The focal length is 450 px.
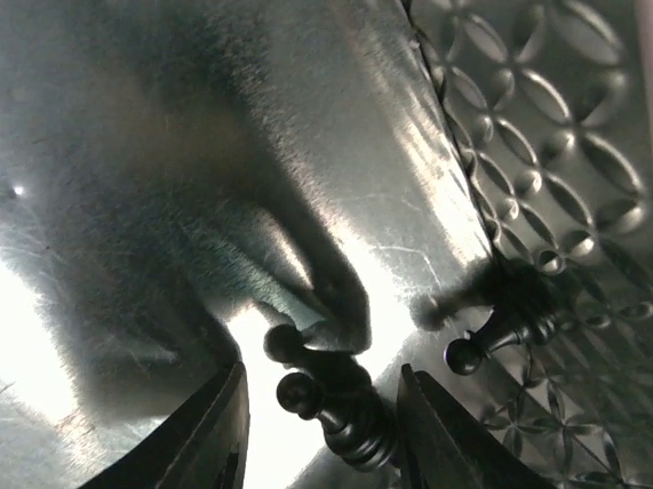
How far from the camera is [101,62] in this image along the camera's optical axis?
2.68 inches

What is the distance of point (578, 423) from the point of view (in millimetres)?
109

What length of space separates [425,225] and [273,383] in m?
0.049

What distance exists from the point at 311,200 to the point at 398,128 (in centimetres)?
2.2

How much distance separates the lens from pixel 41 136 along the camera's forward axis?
6.9 centimetres

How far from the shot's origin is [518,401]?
0.125 meters

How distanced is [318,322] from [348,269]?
14 millimetres

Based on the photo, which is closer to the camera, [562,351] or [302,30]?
[302,30]

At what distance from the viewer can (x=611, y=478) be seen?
0.327ft

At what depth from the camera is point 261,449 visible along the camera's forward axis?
10.7 cm

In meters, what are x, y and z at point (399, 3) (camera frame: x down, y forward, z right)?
(-0.042, 0.078, 0.013)

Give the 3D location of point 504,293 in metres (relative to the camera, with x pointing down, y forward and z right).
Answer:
(0.011, 0.103, 0.041)

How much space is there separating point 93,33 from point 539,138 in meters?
0.069

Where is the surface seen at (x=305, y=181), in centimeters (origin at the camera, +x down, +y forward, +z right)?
(-1.2, 8.5, -0.4)

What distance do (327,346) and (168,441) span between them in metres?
0.044

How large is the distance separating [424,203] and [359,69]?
3.1 centimetres

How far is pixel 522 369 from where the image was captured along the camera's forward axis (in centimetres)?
12.4

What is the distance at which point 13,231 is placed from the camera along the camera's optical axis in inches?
2.88

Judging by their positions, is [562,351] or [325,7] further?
[562,351]

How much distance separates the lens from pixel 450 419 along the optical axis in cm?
7.1
